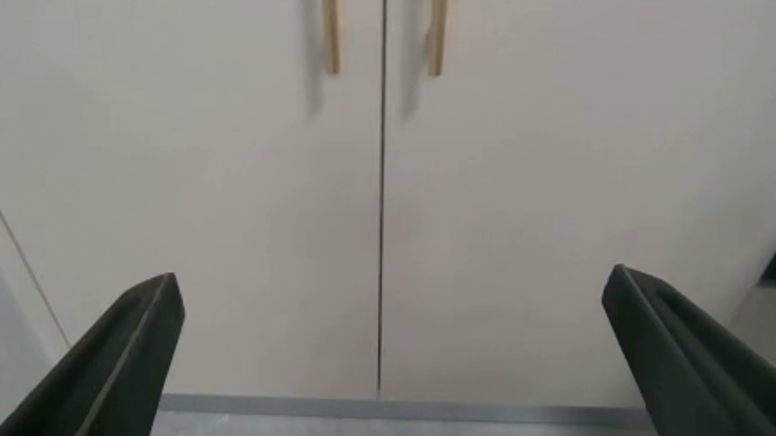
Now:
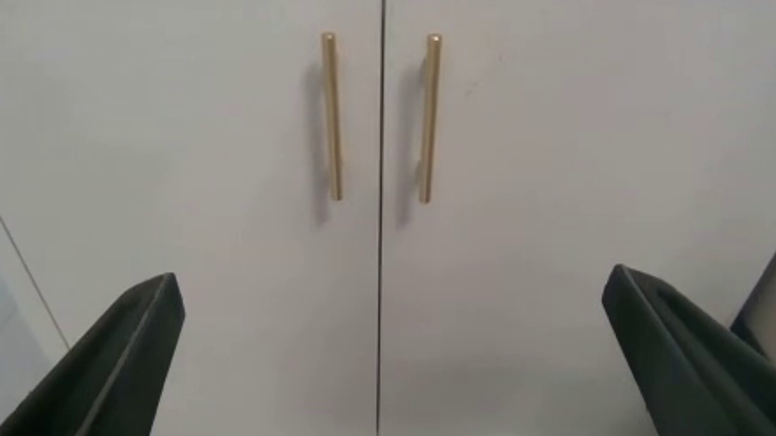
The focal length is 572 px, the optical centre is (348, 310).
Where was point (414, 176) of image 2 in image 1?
[422, 51]
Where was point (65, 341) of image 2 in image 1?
[30, 271]
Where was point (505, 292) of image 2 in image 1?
[523, 203]
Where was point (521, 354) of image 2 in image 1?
[539, 281]
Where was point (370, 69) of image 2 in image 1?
out of view
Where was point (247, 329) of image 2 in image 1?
[232, 253]
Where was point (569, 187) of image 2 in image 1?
[599, 63]
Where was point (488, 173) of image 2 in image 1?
[507, 45]
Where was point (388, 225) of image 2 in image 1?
[391, 116]
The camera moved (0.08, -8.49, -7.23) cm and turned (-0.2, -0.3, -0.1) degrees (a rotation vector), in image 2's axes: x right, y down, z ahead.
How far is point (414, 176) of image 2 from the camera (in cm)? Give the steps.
Match in image 1: (422, 51)
Lens distortion: small
Without the rotation = (422, 51) rotated by (0.2, 0.3, 0.1) degrees = (426, 49)
Disparity in y = 49 - 176 = -127 px
Pixels from centre = 49 - 310 = -261 px
Depth = (focal length * move down - pixels from centre * move ahead) / disparity = (572 * (-8.49) - (-261) * (-7.23)) / (-127) = (-4856.28 - 1887.03) / (-127) = -6743.31 / (-127) = 53.1 cm
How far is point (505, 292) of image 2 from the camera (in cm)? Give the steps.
Match in image 1: (523, 203)
Lens distortion: small
Without the rotation = (523, 203) rotated by (0.2, 0.3, 0.1) degrees = (527, 201)
Disparity in y = 201 - 292 = -91 px
Pixels from centre = 201 - 310 = -109 px
Depth = (focal length * move down - pixels from centre * move ahead) / disparity = (572 * (-8.49) - (-109) * (-7.23)) / (-91) = (-4856.28 - 788.07) / (-91) = -5644.35 / (-91) = 62.0 cm
